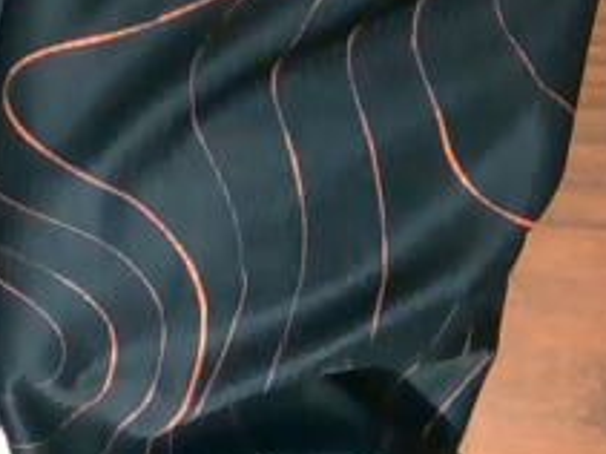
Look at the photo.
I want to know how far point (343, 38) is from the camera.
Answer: 20.0 centimeters
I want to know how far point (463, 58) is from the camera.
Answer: 20.4 centimeters
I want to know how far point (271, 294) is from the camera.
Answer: 20.6 centimeters
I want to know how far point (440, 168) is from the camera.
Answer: 20.5 centimeters
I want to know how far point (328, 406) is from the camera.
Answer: 23.1 centimeters
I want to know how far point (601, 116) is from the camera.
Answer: 23.5 centimeters
